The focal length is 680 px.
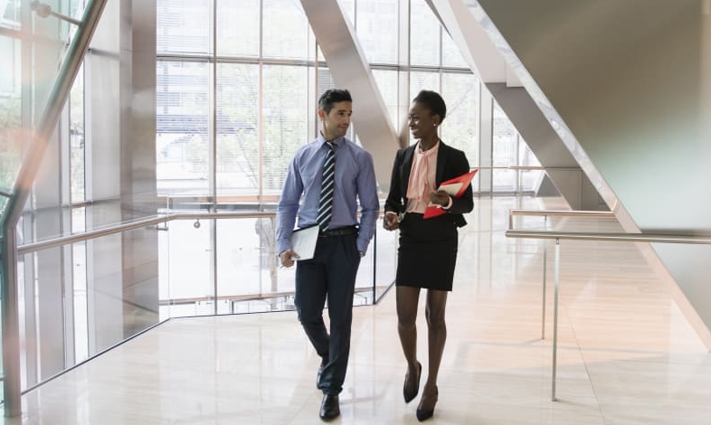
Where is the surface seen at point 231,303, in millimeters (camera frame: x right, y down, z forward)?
(-1161, 847, 6308)

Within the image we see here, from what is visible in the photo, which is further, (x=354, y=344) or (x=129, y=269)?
(x=129, y=269)

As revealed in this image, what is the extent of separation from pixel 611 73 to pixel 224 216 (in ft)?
11.3

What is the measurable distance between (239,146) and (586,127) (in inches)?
499

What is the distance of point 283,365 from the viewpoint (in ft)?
14.0

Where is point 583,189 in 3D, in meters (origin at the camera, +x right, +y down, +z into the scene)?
(4.83, -0.49, 14.57)

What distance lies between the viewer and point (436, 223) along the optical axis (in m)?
3.42

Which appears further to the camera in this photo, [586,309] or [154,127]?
[154,127]

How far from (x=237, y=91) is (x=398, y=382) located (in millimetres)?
12577

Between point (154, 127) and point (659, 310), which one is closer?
point (659, 310)

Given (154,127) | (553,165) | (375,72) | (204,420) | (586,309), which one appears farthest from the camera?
(375,72)

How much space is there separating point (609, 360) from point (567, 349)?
0.35 m

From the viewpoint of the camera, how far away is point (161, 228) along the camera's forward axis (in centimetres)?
549

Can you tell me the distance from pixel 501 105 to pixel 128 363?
36.1 ft

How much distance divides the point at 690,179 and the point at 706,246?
34cm

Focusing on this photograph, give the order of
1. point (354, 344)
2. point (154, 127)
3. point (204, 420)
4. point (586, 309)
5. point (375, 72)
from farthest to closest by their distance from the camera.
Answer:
point (375, 72)
point (154, 127)
point (586, 309)
point (354, 344)
point (204, 420)

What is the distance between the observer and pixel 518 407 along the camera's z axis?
11.9 feet

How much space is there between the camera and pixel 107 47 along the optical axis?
27.0 feet

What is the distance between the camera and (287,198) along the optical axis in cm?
368

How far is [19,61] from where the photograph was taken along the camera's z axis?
326 centimetres

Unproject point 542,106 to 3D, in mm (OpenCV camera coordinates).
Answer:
(1047, -598, 3839)

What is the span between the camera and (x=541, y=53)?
355 centimetres

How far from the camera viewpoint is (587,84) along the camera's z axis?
11.5 ft
